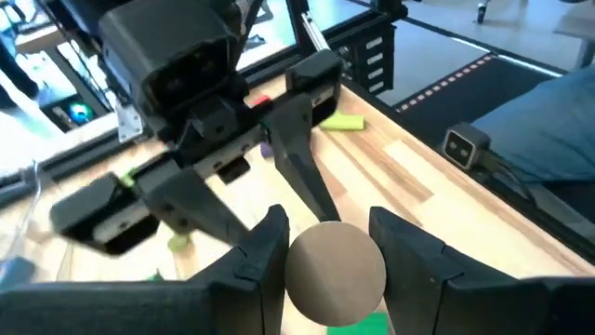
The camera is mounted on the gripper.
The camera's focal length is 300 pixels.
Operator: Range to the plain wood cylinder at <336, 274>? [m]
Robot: 0.086 m
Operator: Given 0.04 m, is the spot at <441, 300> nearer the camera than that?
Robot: No
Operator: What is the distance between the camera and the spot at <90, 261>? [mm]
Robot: 441 mm
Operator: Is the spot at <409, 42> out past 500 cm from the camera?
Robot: No
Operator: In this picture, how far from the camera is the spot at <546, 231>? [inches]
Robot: 12.9 in
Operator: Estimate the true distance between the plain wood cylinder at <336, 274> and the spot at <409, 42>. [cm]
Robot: 250.3 cm
